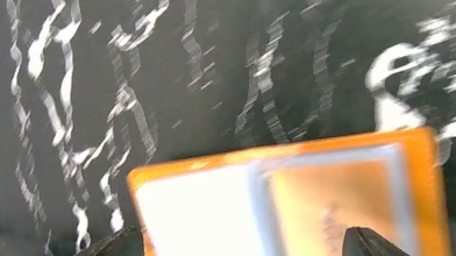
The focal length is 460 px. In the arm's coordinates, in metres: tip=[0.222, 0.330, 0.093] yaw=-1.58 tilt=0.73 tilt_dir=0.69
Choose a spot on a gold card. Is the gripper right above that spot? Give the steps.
Gold card: at (321, 199)
Where the gripper would land: (316, 180)
Offset right in the image ≈ 0.002 m
Offset up in the image ≈ -0.009 m
Image right, in the arm's axes = (cos(yaw), sin(yaw)) = (cos(-1.58), sin(-1.58)) = (-0.009, -1.000)
Image up, in the arm's axes = (-sin(yaw), cos(yaw)) = (1.000, -0.009)
Move = offset right × image right + offset up × image up = 0.002 × (-0.009, -1.000) + (-0.009) × (1.000, -0.009) = (-0.009, -0.002) m
Target = tip + move = (0.222, 0.330) + (-0.009, -0.002) = (0.213, 0.328) m
Distance to move = √((-0.009)² + (-0.002)²) = 0.009 m
Lined up (within 0.02 m)? 0.009 < 0.02, so yes
